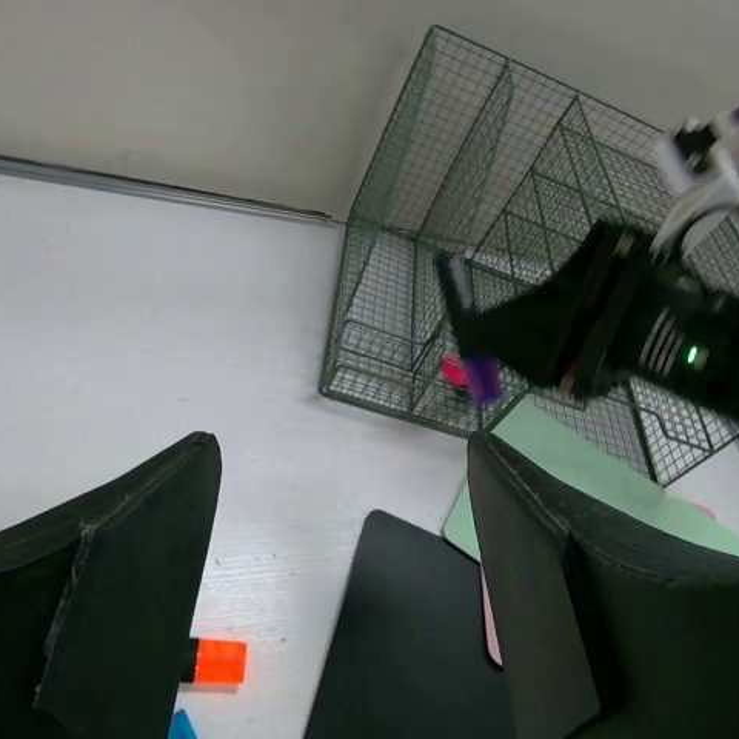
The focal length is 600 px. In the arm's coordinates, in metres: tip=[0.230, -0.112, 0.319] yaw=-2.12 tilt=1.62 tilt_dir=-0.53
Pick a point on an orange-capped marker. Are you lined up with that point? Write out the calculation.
Orange-capped marker: pixel (216, 661)
Where the gripper would land if lowered straight down: (182, 726)
Offset right in the picture ≈ 0.012 m
Offset up in the picture ≈ 0.036 m
Picture right, in the arm's axes = (cos(yaw), sin(yaw)) = (cos(-2.12), sin(-2.12)) = (-0.522, -0.853)
Picture up, in the arm's axes = (-sin(yaw), cos(yaw)) = (0.853, -0.522)
Move = offset right * picture right + offset up * picture up = 0.012 * (-0.522, -0.853) + 0.036 * (0.853, -0.522) = (0.024, -0.029) m
New position = tip + move = (0.230, -0.112) + (0.024, -0.029) = (0.254, -0.141) m
Length of the move = sqrt(0.024^2 + (-0.029)^2) = 0.038 m
Lined up (within 0.02 m)? 0.038 >= 0.02, so no
